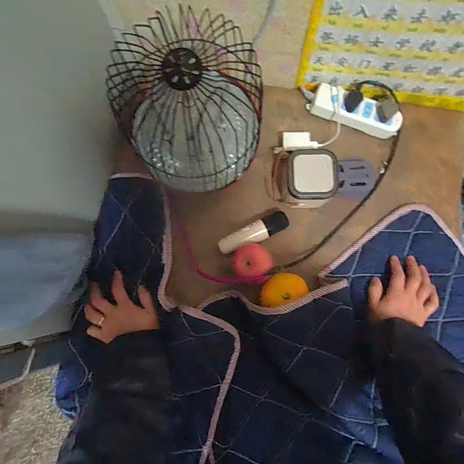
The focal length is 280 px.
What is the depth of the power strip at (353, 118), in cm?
53.3
